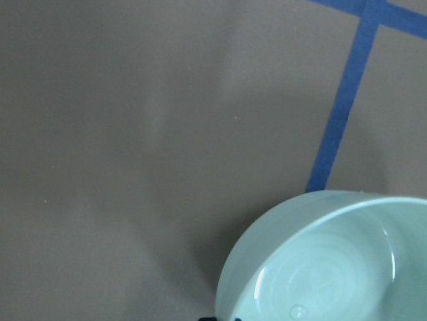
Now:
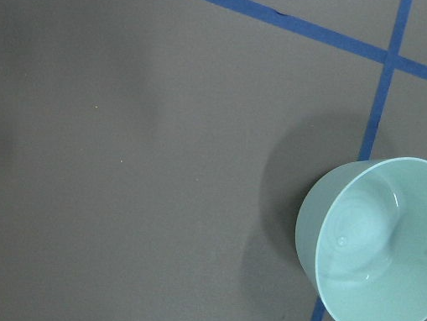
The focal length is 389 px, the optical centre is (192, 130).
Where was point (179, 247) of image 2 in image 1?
[29, 298]
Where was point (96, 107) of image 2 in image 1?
out of view
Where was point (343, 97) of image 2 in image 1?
[289, 73]
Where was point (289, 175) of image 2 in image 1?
[200, 193]
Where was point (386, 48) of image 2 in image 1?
out of view
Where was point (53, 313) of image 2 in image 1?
out of view
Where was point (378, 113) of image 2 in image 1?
[349, 98]
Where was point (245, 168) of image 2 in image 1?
[126, 184]
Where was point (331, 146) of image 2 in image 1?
[269, 149]
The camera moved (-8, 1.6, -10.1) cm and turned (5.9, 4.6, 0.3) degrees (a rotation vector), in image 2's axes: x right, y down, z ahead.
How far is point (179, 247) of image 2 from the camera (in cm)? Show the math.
Match in image 1: (29, 298)
Lens distortion: small
Without the rotation = (29, 298) rotated by (-5.9, -4.6, -0.3) degrees = (-18, 357)
Disparity in x = -18 - 179 = -197 px
Pixels from centre = -18 - 192 = -210 px
Depth = (focal length * move right - pixels from centre * move ahead) / disparity = (389 * (-8) - (-210) * (-10.1)) / (-197) = (-3112 - 2121) / (-197) = -5233 / (-197) = 26.6 cm
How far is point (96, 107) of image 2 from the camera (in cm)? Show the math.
Match in image 1: out of view, so can't triangulate
Estimated depth ~ 24.0 cm
